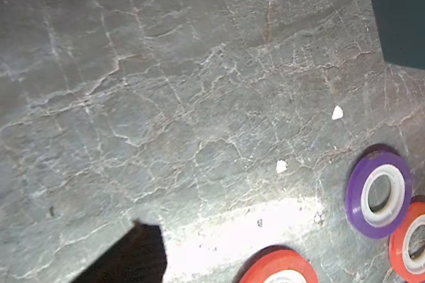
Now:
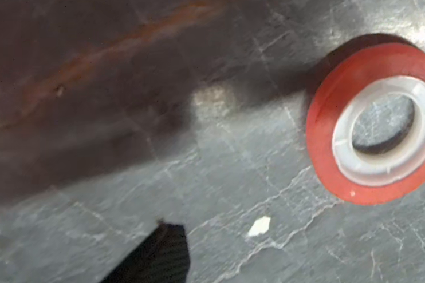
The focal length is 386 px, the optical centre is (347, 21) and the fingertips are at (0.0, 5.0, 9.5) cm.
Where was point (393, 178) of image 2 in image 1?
out of view
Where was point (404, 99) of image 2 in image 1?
out of view
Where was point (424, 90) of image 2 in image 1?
[298, 277]
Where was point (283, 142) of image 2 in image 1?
out of view
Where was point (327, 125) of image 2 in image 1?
out of view
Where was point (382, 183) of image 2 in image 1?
out of view
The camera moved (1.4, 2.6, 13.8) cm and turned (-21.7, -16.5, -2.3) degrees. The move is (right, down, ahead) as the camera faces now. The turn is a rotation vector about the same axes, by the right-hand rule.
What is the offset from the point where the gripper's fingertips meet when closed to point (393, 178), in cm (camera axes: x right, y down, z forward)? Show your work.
Match in image 1: out of view, so can't triangulate
Estimated depth ≈ 13.7 cm
Right of the camera ≈ 1.6 cm
Down from the camera ≈ 5.2 cm
From the fingertips = (right, down, depth) - fingertips = (1.6, 5.2, 13.7) - (0.0, 5.0, 9.5) = (1.6, 0.2, 4.2) cm
Between the fingers? no
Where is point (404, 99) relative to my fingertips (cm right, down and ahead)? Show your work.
Match in image 1: out of view, so can't triangulate
Estimated depth ≈ 13.7 cm
Right of the camera ≈ 2.0 cm
Down from the camera ≈ 2.6 cm
From the fingertips = (right, down, depth) - fingertips = (2.0, 2.6, 13.7) - (0.0, 5.0, 9.5) = (2.0, -2.4, 4.2) cm
Between the fingers? no
